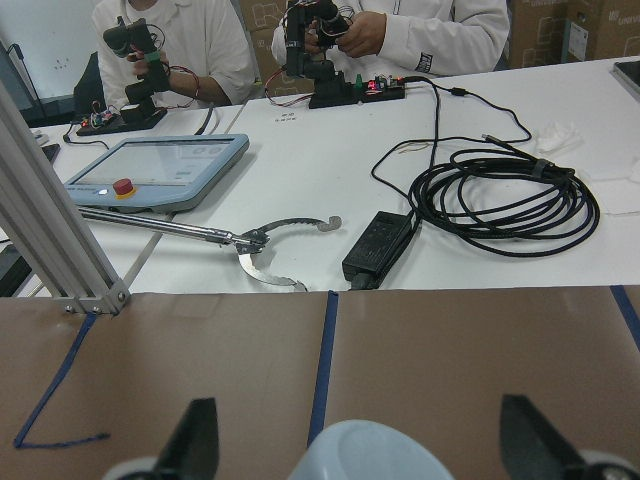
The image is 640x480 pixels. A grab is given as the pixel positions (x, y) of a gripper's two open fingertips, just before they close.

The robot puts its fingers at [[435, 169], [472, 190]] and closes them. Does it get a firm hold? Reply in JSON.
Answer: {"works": true}

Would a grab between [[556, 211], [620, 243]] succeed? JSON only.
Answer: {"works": false, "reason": "finger_hits_object"}

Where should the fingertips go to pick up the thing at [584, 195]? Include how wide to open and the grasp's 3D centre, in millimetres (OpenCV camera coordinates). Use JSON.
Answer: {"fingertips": [[402, 195], [468, 196]], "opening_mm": 90, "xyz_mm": [156, -61, 645]}

